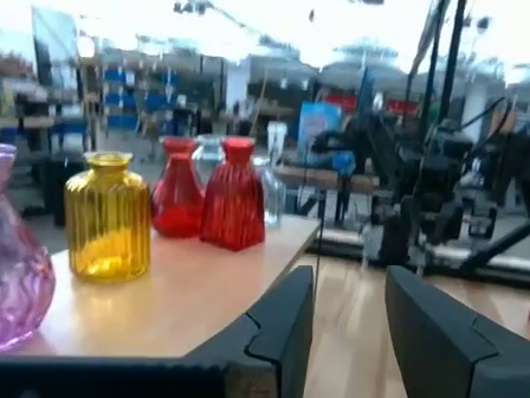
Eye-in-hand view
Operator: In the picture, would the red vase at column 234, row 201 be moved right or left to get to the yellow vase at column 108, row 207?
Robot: left
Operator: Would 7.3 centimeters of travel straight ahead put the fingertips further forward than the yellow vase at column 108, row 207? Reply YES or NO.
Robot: NO
